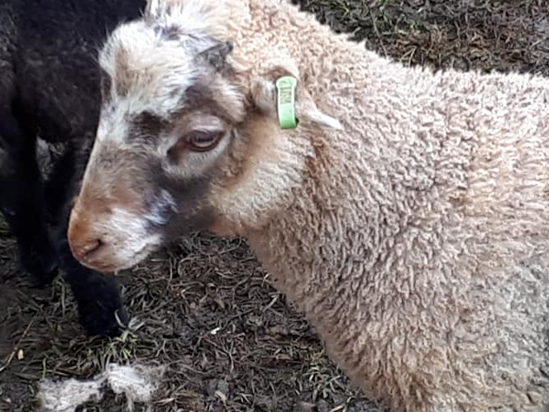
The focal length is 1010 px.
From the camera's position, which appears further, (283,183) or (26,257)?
(26,257)

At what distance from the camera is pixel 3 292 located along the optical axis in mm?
4281

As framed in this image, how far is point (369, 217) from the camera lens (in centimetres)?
266

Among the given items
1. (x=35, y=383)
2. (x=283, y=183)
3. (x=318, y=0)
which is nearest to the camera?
(x=283, y=183)

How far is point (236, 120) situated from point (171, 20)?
0.96 feet

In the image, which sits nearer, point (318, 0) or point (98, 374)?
point (98, 374)

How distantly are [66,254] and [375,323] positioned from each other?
1621mm

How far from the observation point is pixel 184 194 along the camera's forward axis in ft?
8.19

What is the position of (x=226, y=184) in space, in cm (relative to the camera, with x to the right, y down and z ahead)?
(-12, -5, 252)

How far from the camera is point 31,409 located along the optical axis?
150 inches

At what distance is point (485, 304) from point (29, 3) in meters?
1.93

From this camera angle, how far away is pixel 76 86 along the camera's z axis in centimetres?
356

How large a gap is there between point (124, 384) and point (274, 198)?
61.8 inches

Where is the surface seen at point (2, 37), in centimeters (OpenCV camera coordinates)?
(-94, -58, 349)

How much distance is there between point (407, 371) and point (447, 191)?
491 millimetres

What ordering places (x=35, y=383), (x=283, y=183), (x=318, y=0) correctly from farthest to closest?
(x=318, y=0) → (x=35, y=383) → (x=283, y=183)

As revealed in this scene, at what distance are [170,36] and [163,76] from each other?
118mm

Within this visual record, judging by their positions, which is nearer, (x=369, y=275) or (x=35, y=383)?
(x=369, y=275)

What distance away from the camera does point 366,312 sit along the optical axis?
2705 mm

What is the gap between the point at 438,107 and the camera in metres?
2.71

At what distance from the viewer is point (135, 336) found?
409 cm

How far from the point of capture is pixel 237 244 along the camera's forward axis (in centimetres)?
454

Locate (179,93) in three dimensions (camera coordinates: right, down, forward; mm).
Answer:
(-220, -260, 2351)
